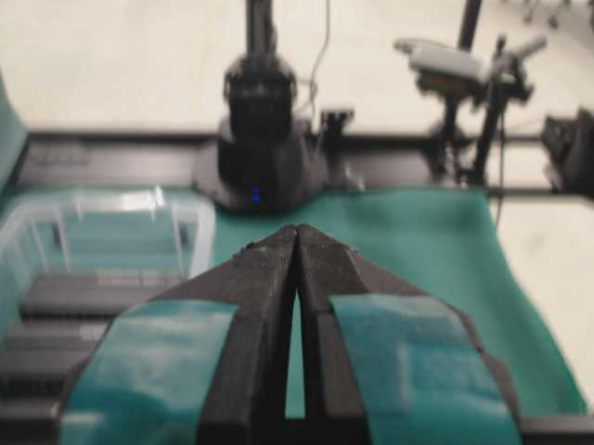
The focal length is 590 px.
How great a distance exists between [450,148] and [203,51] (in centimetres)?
169.1

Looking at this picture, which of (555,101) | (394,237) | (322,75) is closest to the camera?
(394,237)

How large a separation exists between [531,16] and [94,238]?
8.678 feet

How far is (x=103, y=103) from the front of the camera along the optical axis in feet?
6.68

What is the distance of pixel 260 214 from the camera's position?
798 mm

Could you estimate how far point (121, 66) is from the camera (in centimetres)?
228.8

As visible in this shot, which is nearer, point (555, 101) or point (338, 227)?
point (338, 227)

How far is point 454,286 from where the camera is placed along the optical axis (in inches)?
5.08

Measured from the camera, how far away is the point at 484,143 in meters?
0.89

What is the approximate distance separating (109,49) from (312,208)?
74.42 inches

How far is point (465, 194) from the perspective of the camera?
0.85 meters

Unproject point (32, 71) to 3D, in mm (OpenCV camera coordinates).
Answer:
(-965, -554, 2223)

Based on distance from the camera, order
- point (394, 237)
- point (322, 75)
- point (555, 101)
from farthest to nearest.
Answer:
point (322, 75) > point (555, 101) > point (394, 237)

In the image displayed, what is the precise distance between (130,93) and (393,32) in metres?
1.25

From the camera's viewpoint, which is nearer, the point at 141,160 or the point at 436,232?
the point at 436,232

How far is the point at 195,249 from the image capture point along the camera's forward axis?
51.3 cm

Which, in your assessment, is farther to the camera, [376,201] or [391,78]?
[391,78]

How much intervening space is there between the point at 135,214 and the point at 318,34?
6.675 ft

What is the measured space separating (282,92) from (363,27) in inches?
81.14

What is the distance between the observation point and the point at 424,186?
0.87 meters

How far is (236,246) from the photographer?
0.75m

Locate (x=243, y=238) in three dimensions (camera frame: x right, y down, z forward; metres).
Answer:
(-0.056, 0.027, 0.761)

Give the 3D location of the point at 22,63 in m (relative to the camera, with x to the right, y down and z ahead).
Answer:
(-1.028, -0.602, 2.283)
